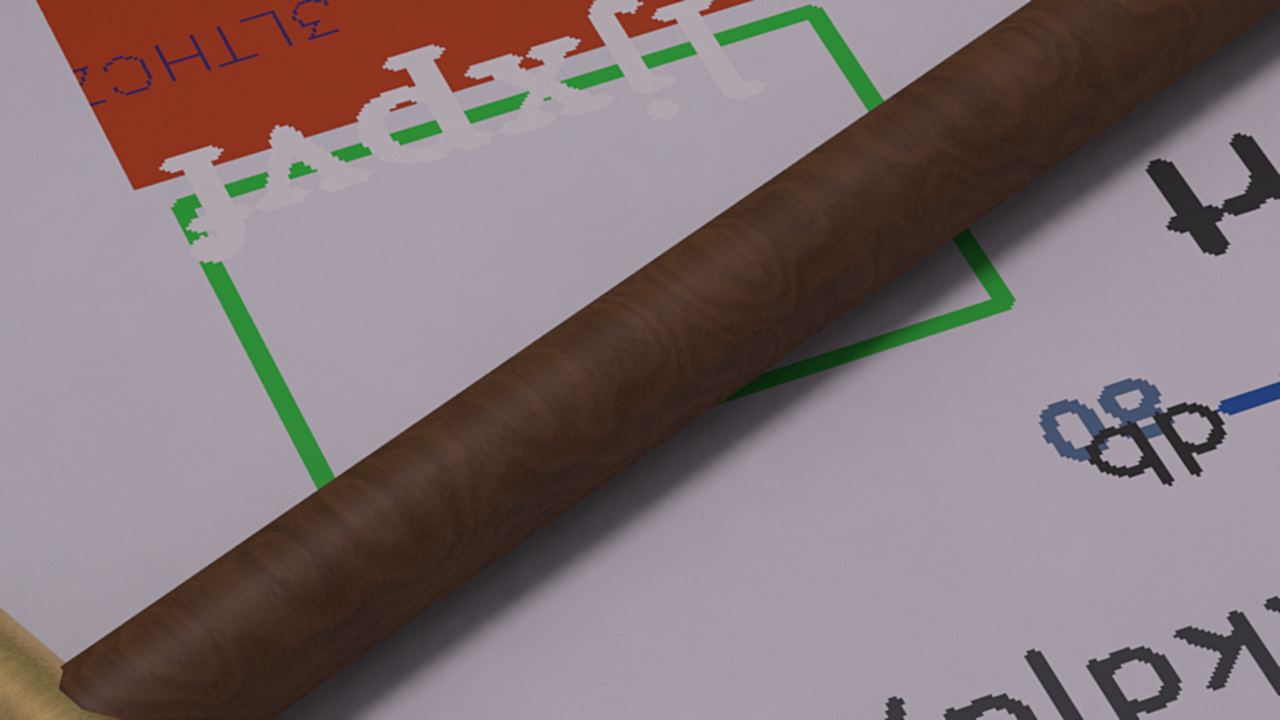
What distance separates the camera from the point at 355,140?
0.95 meters

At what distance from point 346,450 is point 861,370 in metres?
0.08

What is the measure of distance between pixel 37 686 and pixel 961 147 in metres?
0.18

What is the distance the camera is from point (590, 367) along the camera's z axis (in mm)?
877

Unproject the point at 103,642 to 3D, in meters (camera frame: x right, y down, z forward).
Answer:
(-0.079, 0.042, 0.843)

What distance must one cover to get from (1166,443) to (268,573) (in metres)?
0.15

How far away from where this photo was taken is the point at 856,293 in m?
0.90

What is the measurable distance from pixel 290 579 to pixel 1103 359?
14.3cm

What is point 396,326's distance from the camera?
36.22 inches

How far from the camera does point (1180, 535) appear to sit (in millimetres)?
882

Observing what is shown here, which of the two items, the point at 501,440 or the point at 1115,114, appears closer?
the point at 501,440

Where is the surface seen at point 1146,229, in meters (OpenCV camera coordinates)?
(0.082, -0.021, 0.929)

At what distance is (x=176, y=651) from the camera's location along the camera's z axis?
0.84 metres

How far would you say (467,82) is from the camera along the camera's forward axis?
37.78 inches

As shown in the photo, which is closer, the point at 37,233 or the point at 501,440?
the point at 501,440

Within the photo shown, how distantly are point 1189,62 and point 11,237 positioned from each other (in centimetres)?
19.6

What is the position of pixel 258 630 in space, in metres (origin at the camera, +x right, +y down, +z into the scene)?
(-0.056, 0.040, 0.844)

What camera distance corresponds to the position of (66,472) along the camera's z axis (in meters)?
0.90

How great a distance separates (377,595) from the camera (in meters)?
0.85

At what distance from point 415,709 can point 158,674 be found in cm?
4.5
